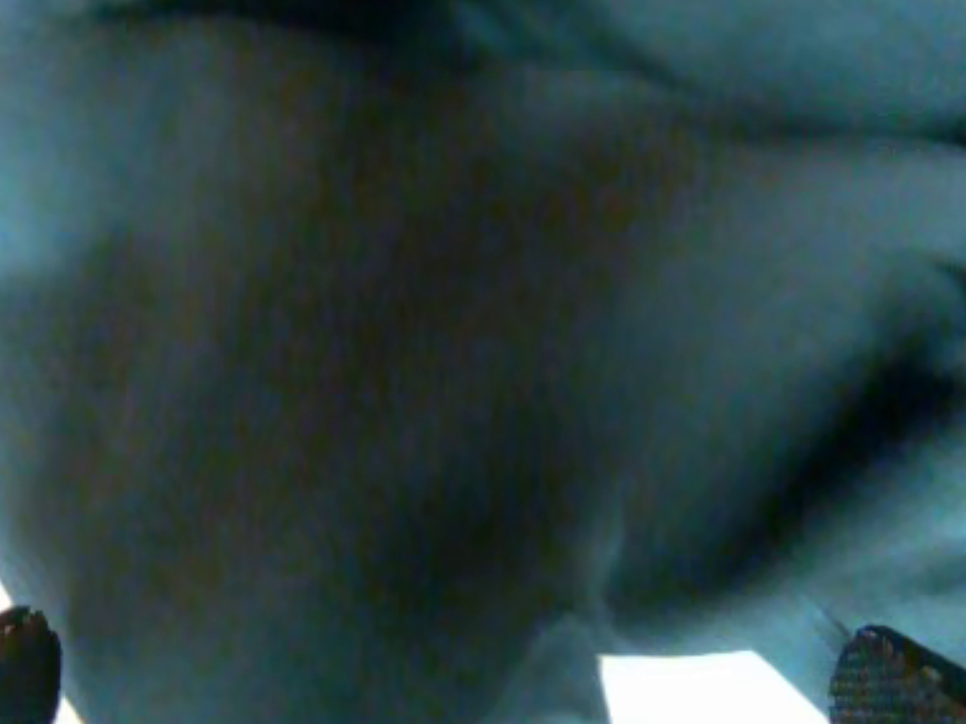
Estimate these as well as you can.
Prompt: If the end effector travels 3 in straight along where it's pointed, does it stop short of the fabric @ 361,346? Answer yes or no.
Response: yes

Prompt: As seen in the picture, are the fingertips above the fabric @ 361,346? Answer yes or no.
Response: no

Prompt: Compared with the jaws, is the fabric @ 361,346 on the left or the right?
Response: left

